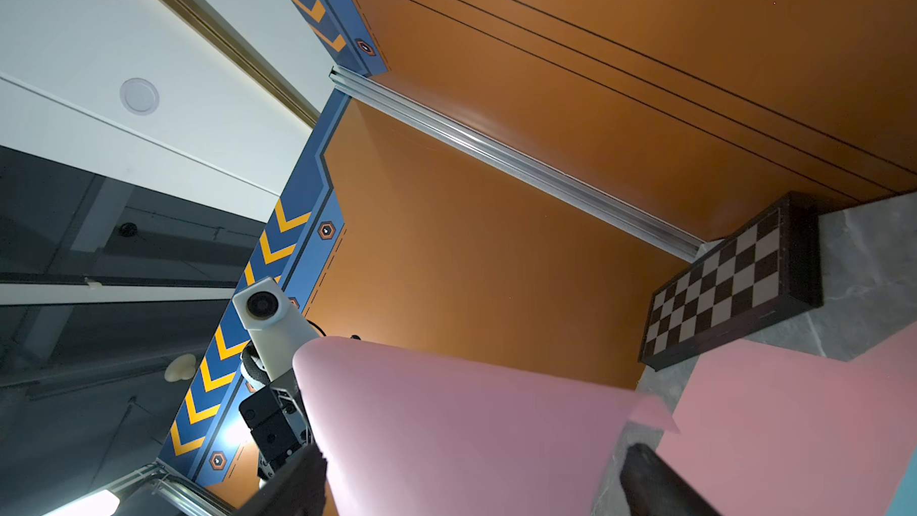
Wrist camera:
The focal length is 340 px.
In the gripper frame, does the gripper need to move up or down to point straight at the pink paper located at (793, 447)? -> down
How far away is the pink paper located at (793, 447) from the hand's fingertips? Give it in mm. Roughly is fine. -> 426
